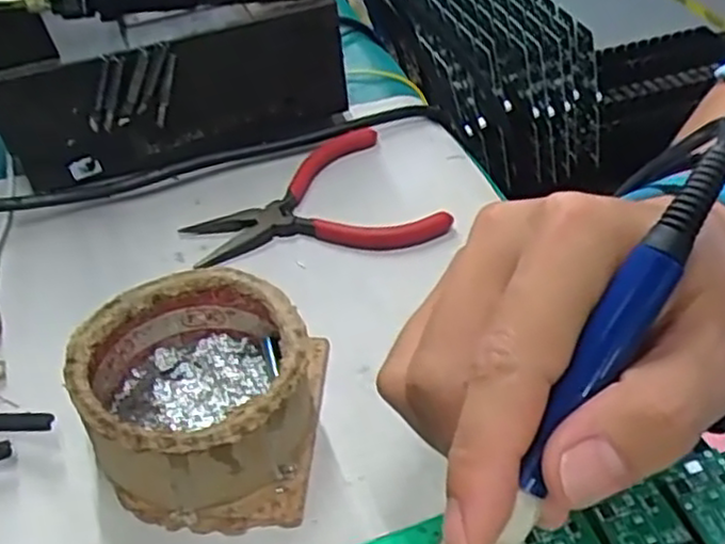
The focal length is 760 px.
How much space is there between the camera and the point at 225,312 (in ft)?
1.023

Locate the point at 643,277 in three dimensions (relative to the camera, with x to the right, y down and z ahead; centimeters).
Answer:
(6.9, 0.1, 18.8)

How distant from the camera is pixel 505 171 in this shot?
675 mm

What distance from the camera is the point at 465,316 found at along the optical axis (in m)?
0.203

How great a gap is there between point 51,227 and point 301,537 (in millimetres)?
217

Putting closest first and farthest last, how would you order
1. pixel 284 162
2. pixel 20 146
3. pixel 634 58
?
pixel 20 146, pixel 284 162, pixel 634 58

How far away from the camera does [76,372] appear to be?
258 mm

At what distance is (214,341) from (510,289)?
155 millimetres

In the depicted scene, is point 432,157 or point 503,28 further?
point 503,28

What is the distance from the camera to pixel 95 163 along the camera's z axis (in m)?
0.395

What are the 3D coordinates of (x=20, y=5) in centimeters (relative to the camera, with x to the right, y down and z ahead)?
(-15.3, -11.9, 33.7)

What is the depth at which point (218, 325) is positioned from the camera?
318 millimetres

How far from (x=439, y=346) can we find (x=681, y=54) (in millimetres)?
791

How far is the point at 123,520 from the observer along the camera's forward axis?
0.881ft

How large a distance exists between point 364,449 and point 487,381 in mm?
121

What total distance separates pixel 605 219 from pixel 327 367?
0.503 ft

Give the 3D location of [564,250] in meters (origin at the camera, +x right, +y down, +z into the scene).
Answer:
(0.051, -0.005, 0.191)

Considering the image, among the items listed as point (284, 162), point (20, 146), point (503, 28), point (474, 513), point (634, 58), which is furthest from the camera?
point (634, 58)

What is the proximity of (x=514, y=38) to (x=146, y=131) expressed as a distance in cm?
34.9

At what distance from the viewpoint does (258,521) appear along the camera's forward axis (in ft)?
0.870

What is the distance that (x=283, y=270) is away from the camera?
36.2 cm

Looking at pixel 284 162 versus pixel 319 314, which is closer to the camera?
pixel 319 314

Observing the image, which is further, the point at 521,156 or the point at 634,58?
the point at 634,58
